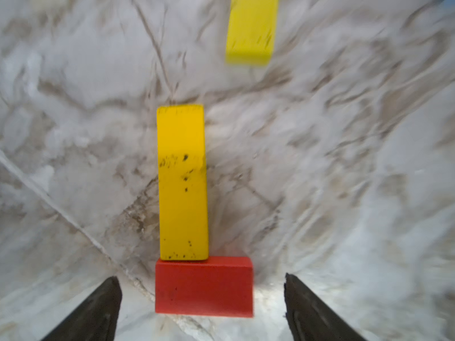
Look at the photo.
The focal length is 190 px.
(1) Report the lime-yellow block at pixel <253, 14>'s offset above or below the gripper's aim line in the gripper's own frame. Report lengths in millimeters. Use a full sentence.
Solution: The TCP, moving up or down in the gripper frame to center on the lime-yellow block at pixel <253, 14>, needs to go 120 millimeters up.
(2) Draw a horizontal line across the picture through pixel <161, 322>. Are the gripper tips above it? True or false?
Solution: True.
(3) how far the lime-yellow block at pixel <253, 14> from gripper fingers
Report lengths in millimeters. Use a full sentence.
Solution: The gap between the jaw tips and the lime-yellow block at pixel <253, 14> is about 155 millimeters.
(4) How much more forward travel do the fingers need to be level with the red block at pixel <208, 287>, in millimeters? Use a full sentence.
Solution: Counting only the direction the gripper points, the red block at pixel <208, 287> is ahead of the jaw tips by 14 millimeters.
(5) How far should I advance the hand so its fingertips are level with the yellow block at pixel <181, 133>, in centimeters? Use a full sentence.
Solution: Along the tool axis, the yellow block at pixel <181, 133> sits beyond the tool tip by 5.9 centimeters.
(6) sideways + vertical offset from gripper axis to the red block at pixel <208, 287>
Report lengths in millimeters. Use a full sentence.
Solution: Aligning the claw with the red block at pixel <208, 287> in the gripper frame takes 4 millimeters right and 21 millimeters down.
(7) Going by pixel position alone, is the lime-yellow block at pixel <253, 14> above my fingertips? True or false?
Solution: True.
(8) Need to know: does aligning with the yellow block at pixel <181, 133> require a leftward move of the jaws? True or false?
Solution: true
